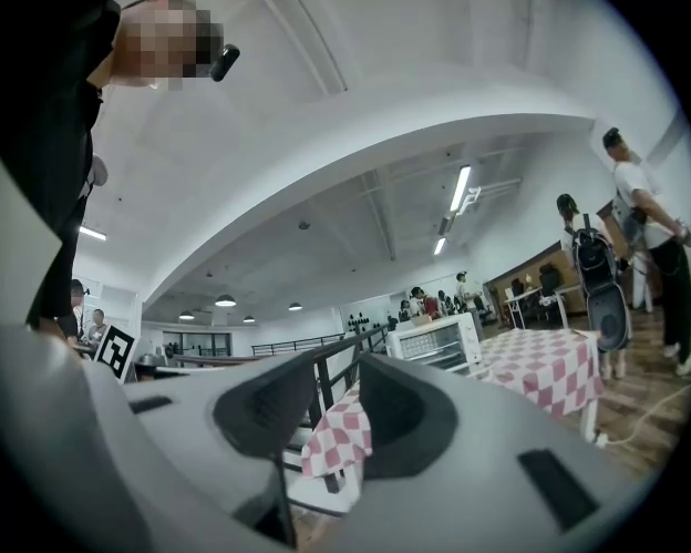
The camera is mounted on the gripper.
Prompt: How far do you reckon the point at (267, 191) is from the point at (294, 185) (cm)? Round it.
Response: About 26 centimeters.

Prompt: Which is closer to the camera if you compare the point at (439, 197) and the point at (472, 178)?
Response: The point at (472, 178) is closer.

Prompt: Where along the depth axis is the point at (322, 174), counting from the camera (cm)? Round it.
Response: It's about 108 centimeters away.

